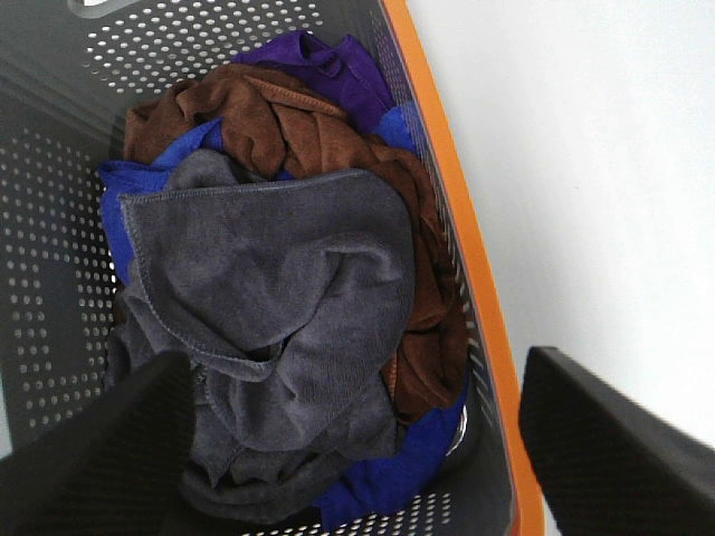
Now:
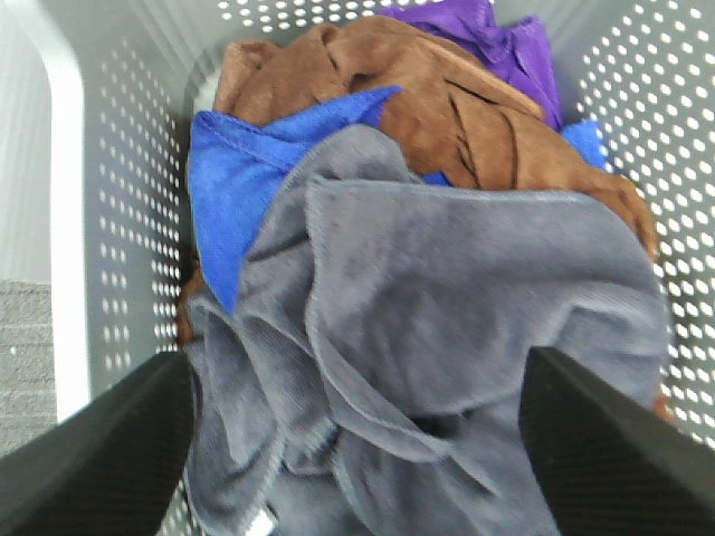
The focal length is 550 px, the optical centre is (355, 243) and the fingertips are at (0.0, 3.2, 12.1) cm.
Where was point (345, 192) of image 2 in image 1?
[154, 200]
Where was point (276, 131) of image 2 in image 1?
[156, 165]
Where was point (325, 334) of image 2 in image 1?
[177, 301]
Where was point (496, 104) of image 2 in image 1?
[311, 112]
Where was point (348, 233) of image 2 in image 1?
[162, 228]
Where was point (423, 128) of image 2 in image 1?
[255, 142]
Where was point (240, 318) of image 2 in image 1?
[128, 300]
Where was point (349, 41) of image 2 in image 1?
[189, 91]
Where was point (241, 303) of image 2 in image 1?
[126, 289]
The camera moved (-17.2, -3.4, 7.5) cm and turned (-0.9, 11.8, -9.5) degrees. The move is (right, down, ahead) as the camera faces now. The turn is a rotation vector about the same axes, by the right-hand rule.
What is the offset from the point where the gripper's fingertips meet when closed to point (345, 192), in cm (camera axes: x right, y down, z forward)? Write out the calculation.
Same point in image 1: (154, 200)
Lens distortion: small
With the camera's turn undone = (154, 200) rotated by (0.9, -11.8, 9.5) degrees = (25, 140)
Shift in x = 25 − 345 = -320 px
Pixels from centre = 25 − 355 = -330 px
Depth = (focal length × move right − pixels from centre × move ahead) ÷ shift = (550 × (-17.2) − (-330) × 7.5) ÷ (-320) = (-9460 − (-2475)) ÷ (-320) = -6985 ÷ (-320) = 21.8 cm
Right of the camera = (x − centre x) × depth ÷ focal length = (345 − 355) × 21.8 ÷ 550 = -0.4 cm
Down from the camera = (y − centre y) × depth ÷ focal length = (192 − 243) × 21.8 ÷ 550 = -2.0 cm
Offset = (right, down, depth) − fingertips = (-0.4, -2.0, 21.8) − (0.0, 3.2, 12.1) = (-0.4, -5.2, 9.7) cm
Between the fingers? no
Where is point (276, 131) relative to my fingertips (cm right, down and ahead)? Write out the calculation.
Same point in image 1: (156, 165)
Lens distortion: small
With the camera's turn undone = (156, 165) rotated by (0.9, -11.8, 9.5) degrees = (34, 103)
Shift in x = 34 − 276 = -242 px
Pixels from centre = 34 − 355 = -321 px
Depth = (focal length × move right − pixels from centre × move ahead) ÷ shift = (550 × (-17.2) − (-321) × 7.5) ÷ (-242) = (-9460 − (-2407.5)) ÷ (-242) = -7052.5 ÷ (-242) = 29.1 cm
Right of the camera = (x − centre x) × depth ÷ focal length = (276 − 355) × 29.1 ÷ 550 = -4.2 cm
Down from the camera = (y − centre y) × depth ÷ focal length = (131 − 243) × 29.1 ÷ 550 = -5.9 cm
Offset = (right, down, depth) − fingertips = (-4.2, -5.9, 29.1) − (0.0, 3.2, 12.1) = (-4.2, -9.1, 17.0) cm
Between the fingers? no
